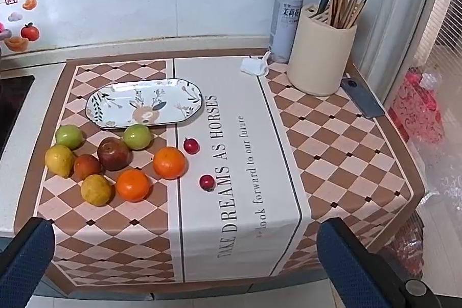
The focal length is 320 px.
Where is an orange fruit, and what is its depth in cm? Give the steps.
Location: (132, 184)
Edge pixels: (120, 173), (144, 197)
Size in the image = sqrt((144 - 120)^2 + (197 - 173)^2) = 34 px
Real size: about 6.4 cm
Distance from the camera = focal length * real size / size in the image = 320 * 6.4 / 34 = 60.2 cm
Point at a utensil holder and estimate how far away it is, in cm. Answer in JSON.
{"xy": [322, 48], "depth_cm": 69.8}
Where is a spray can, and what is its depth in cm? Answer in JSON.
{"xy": [288, 4], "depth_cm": 76.5}
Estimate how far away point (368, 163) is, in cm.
64.0
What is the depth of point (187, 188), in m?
0.617
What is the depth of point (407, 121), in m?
0.798
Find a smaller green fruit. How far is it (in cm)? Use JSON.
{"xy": [137, 136], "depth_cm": 65.5}
